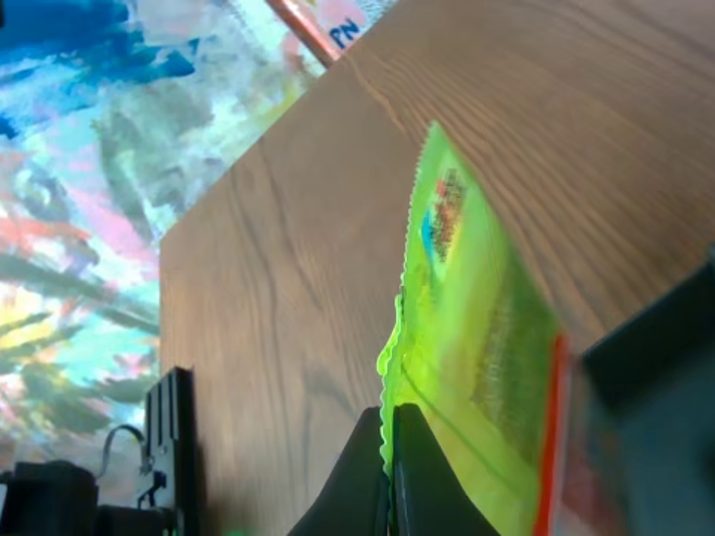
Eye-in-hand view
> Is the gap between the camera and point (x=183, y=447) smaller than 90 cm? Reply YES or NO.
YES
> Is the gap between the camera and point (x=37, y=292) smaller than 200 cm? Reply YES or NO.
YES
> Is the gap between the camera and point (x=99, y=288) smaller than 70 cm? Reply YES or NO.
NO
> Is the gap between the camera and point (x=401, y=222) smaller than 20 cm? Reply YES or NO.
NO
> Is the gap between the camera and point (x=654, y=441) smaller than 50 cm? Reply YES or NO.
YES
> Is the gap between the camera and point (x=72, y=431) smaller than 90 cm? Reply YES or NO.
NO
